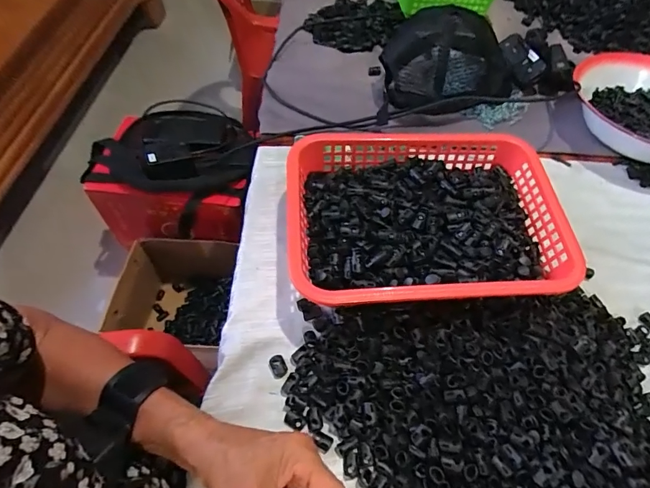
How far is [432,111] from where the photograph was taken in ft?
1.979

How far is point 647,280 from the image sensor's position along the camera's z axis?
48.1 cm

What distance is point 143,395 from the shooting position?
1.106 feet

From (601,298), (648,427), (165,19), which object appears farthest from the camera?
(165,19)

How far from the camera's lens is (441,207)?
1.516ft

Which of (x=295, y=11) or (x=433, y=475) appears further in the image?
(x=295, y=11)

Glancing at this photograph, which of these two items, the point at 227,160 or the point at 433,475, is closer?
the point at 433,475

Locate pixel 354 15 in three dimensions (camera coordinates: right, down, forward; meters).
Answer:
(0.054, -0.405, 0.734)

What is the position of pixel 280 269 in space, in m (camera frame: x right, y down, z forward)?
(-0.049, 0.029, 0.480)

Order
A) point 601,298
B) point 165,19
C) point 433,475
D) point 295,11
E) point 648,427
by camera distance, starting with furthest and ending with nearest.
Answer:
point 165,19 > point 295,11 > point 601,298 > point 648,427 > point 433,475

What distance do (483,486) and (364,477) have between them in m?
0.102

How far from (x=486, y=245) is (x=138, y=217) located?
67.8cm

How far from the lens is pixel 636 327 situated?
44.4cm

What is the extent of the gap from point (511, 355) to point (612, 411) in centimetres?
10.0

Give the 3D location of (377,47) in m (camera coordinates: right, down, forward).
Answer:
(0.089, -0.329, 0.691)

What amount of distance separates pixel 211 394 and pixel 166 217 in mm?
516

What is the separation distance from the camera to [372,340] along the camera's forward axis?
413 mm

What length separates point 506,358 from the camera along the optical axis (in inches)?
14.94

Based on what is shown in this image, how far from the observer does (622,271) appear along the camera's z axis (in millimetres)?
486

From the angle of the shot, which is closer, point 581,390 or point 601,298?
point 581,390

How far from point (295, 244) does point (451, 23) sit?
0.416 metres

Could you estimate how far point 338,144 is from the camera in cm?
49.5

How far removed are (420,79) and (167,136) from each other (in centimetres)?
49.3
